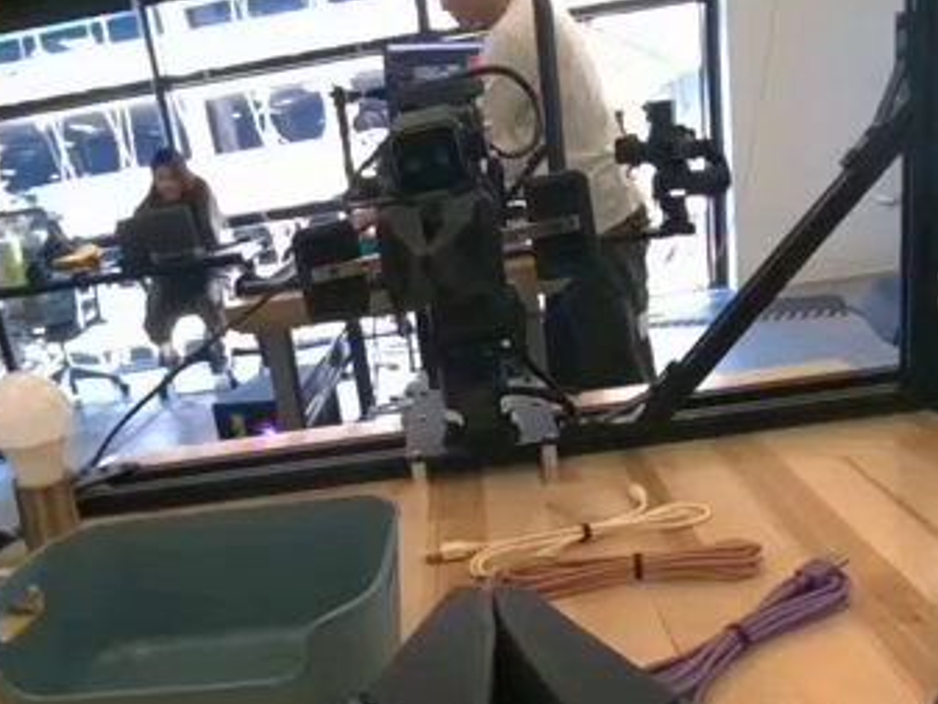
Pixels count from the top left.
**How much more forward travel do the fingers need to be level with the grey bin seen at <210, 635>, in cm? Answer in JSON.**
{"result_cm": 37.2}

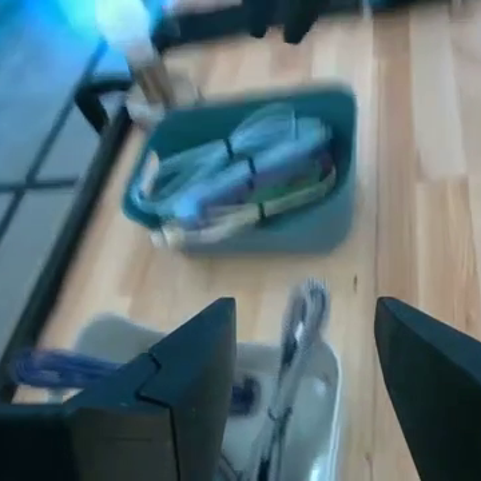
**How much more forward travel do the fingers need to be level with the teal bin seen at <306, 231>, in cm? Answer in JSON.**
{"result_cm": 22.4}

